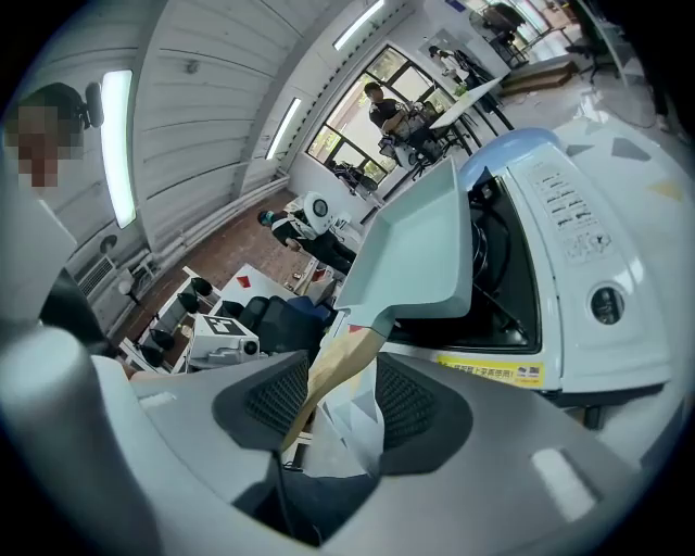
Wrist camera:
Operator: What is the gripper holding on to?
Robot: The wooden-looking handle of a pan.
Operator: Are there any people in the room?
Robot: Yes, several.
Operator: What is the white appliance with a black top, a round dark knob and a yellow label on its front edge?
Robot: It looks like a portable gas stove.
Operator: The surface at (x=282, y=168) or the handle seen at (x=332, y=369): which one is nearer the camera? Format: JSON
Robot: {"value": "handle seen at (x=332, y=369)"}
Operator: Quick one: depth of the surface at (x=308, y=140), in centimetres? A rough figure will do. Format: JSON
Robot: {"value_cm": 354}
